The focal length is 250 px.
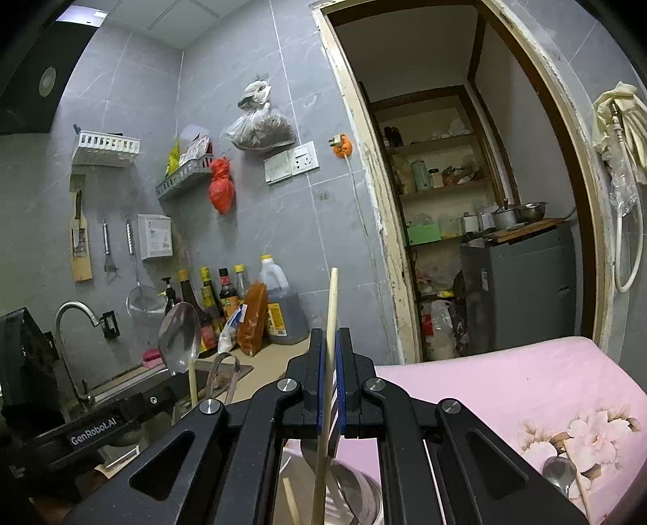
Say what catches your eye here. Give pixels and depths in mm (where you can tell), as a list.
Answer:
- pink flowered cloth [506,384]: 254 mm
- open doorway [464,202]: 1689 mm
- pale wooden chopstick [332,306]
- metal cup [357,494]

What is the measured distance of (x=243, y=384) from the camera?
0.460 meters

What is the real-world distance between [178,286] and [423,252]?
1.698 meters

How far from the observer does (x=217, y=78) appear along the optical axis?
742 millimetres

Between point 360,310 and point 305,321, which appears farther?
point 305,321

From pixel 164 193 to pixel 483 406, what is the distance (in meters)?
1.074

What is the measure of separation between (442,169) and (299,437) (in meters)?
2.087

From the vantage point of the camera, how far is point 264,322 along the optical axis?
0.661 metres

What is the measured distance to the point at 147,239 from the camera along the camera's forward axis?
67.2 centimetres

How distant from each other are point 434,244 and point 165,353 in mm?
1934

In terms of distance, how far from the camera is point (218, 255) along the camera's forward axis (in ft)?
2.737

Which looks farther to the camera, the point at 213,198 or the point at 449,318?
the point at 449,318

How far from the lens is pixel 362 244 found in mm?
651

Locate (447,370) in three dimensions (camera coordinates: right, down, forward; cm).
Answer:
(18.5, 14.8, 32.3)

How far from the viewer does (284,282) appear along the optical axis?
2.177ft

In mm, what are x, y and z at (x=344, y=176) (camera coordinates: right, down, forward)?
(52, -261, 637)

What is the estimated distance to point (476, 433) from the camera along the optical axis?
0.051 meters

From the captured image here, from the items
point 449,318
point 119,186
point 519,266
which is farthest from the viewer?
point 449,318
